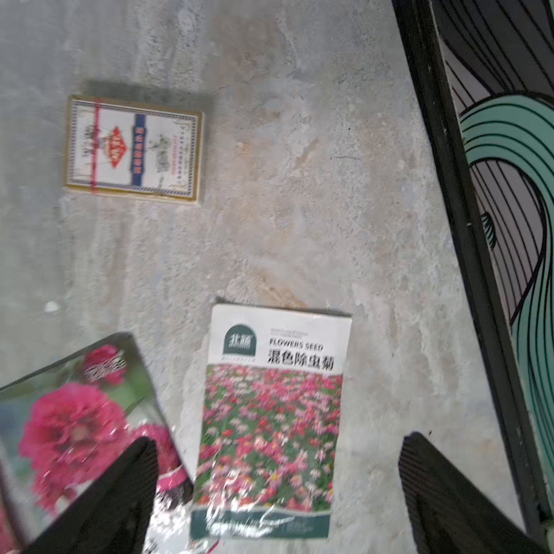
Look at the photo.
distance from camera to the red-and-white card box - 217 mm
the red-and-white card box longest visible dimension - 89 mm
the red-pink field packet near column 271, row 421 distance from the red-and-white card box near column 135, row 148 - 220 mm
